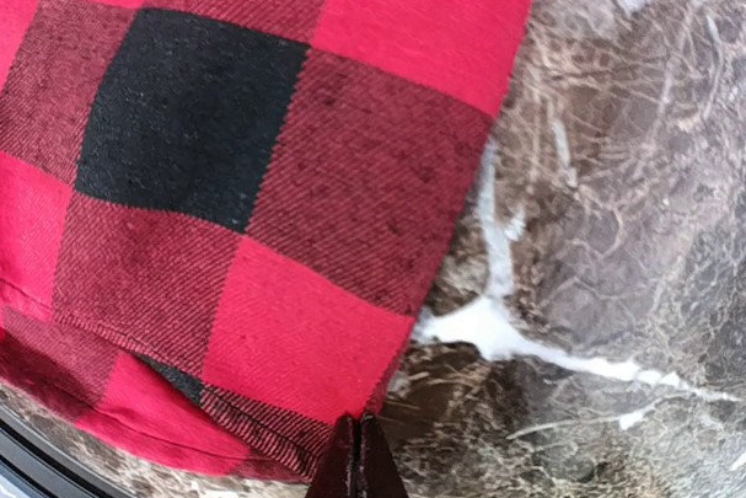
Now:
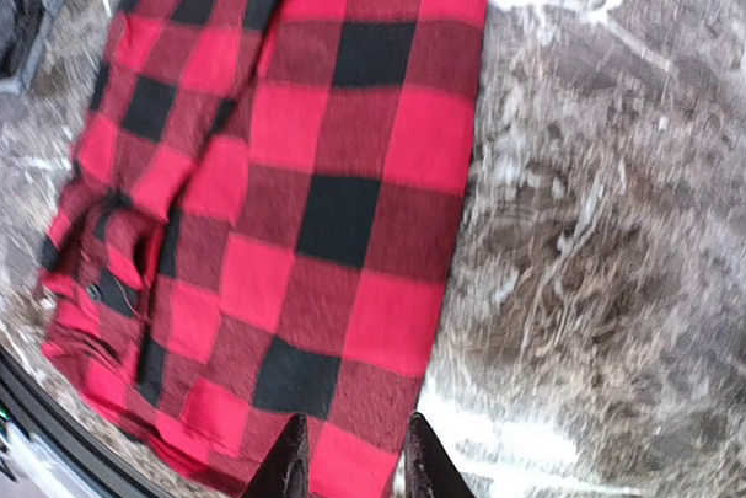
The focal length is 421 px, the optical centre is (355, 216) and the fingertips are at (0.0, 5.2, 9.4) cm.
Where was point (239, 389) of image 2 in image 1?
[53, 154]
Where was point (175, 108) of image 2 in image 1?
out of view
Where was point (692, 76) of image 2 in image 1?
out of view
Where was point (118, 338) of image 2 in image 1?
out of view
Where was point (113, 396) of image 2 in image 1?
out of view
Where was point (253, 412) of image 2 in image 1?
[81, 211]
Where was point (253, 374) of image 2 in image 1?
[82, 111]
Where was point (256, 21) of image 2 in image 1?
out of view
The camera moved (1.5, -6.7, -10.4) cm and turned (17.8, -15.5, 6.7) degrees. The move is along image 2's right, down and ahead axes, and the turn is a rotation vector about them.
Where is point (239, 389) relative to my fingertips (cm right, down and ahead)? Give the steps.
Same point in image 1: (53, 154)
Lens distortion: too large to triangulate
Depth by eye ~ 19.3 cm
Right of the camera ~ -5.8 cm
Down from the camera ~ 8.6 cm
Offset = (right, down, depth) - fingertips = (-5.8, 8.6, 19.3) - (0.0, 5.2, 9.4) = (-5.8, 3.4, 9.9) cm
If I closed now, would that point be between the fingertips? no
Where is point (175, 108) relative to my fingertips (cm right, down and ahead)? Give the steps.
Same point in image 1: out of view, so can't triangulate
Depth by eye ~ 22.2 cm
Right of the camera ~ -10.4 cm
Down from the camera ~ -6.2 cm
Offset = (right, down, depth) - fingertips = (-10.4, -6.2, 22.2) - (0.0, 5.2, 9.4) = (-10.4, -11.4, 12.8) cm
If I closed now, would that point be between the fingertips? no
